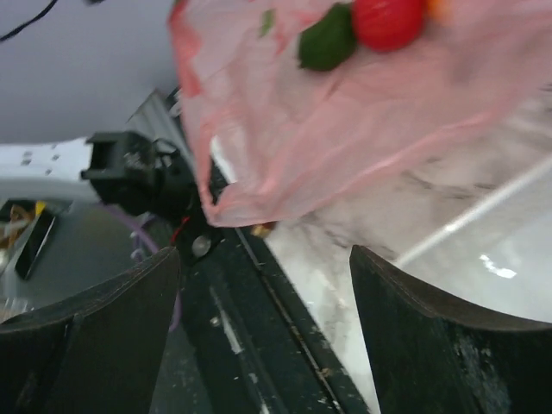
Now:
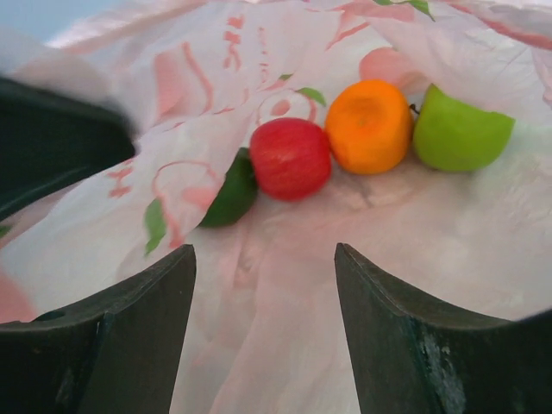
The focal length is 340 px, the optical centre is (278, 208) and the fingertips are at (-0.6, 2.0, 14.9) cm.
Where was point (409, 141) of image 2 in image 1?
out of view
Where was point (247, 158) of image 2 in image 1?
[351, 8]
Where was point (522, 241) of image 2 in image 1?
out of view
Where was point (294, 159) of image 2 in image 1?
[387, 5]
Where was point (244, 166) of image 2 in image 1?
[347, 16]
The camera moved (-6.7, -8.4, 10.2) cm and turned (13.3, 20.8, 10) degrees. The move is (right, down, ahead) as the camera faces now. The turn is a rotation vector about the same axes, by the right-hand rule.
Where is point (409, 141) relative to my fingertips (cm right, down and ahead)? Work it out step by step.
In image 1: out of view, so can't triangulate
Depth by eye ≈ 30.6 cm
Right of the camera ≈ 11.9 cm
Down from the camera ≈ -6.2 cm
From the fingertips = (right, down, depth) - fingertips = (11.9, -6.2, 30.6) - (-0.6, 2.0, 14.9) = (12.5, -8.2, 15.7) cm
If I closed now, would that point be between the fingertips? no
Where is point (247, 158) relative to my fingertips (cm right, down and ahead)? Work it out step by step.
In image 1: (351, 8)
Lens distortion: small
With the camera's turn undone = (351, 8) rotated by (-13.3, -20.8, -10) degrees = (199, 104)
Shift in y = 104 - 158 = -54 px
Pixels from centre = 104 - 208 = -104 px
Depth = (focal length * move down - pixels from centre * move ahead) / shift = (340 * (-8.4) - (-104) * 10.2) / (-54) = (-2856 - (-1060.8)) / (-54) = -1795.2 / (-54) = 33.2 cm
Right of the camera = (x - centre x) * depth / focal length = (247 - 278) * 33.2 / 340 = -3.0 cm
Down from the camera = (y - centre y) * depth / focal length = (158 - 208) * 33.2 / 340 = -4.9 cm
From the fingertips = (right, down, depth) - fingertips = (-3.0, -4.9, 33.2) - (-0.6, 2.0, 14.9) = (-2.4, -6.9, 18.3) cm
If I closed now, would that point be between the fingertips? no
